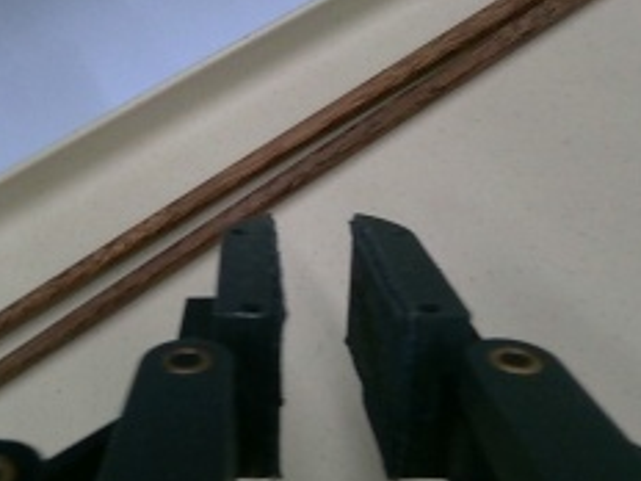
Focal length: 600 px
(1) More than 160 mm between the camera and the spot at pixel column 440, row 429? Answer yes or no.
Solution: no
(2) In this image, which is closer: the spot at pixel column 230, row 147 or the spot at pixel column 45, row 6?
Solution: the spot at pixel column 230, row 147
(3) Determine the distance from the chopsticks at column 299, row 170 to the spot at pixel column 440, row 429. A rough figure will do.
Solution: approx. 91 mm
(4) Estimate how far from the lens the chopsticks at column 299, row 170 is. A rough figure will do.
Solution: approx. 156 mm
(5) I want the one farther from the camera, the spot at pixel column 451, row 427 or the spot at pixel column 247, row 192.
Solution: the spot at pixel column 247, row 192
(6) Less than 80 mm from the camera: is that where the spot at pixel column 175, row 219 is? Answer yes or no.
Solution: no
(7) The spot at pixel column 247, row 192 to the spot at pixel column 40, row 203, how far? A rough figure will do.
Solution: approx. 59 mm
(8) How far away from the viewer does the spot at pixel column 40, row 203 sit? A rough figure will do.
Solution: approx. 161 mm
